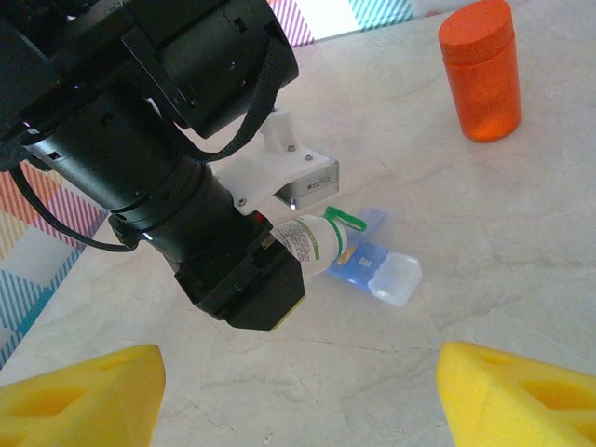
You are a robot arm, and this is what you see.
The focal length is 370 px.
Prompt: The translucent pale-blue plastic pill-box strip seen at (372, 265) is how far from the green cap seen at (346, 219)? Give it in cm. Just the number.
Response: 4.5

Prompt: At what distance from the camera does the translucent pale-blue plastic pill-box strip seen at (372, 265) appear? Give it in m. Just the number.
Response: 0.310

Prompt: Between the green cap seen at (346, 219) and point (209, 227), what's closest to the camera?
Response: point (209, 227)

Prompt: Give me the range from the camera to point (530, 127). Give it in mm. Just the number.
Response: 327

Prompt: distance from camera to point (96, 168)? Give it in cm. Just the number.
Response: 16.4

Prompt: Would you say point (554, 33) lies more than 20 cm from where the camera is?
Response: Yes

